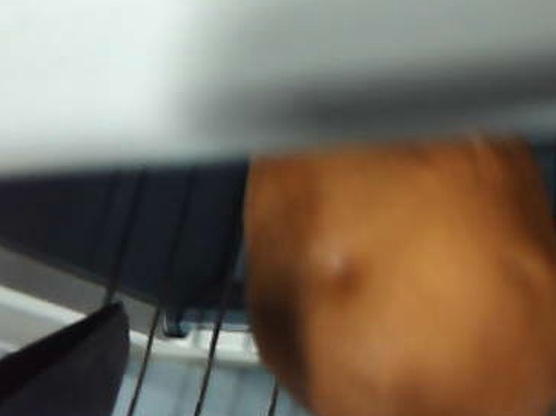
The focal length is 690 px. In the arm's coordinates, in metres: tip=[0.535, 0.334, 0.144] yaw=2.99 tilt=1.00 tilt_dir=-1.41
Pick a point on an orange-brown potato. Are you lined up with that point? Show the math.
Orange-brown potato: at (420, 312)
Where the gripper would land if it went straight down: (378, 321)
Gap right in the image ~ 0.017 m
Gap up in the image ~ -0.008 m
Image right, in the arm's axes = (cos(yaw), sin(yaw)) = (cos(2.99), sin(2.99)) = (-0.989, 0.151)
Image up, in the arm's axes = (-sin(yaw), cos(yaw)) = (-0.151, -0.989)
Move = gap right * image right + gap up * image up = 0.017 * (-0.989, 0.151) + (-0.008) * (-0.151, -0.989) = (-0.016, 0.010) m
New position = tip + move = (0.535, 0.334) + (-0.016, 0.010) = (0.519, 0.344) m
Distance to move = sqrt((-0.016)**2 + 0.010**2) = 0.019 m
Lined up (within 0.02 m)? 0.019 < 0.02, so yes
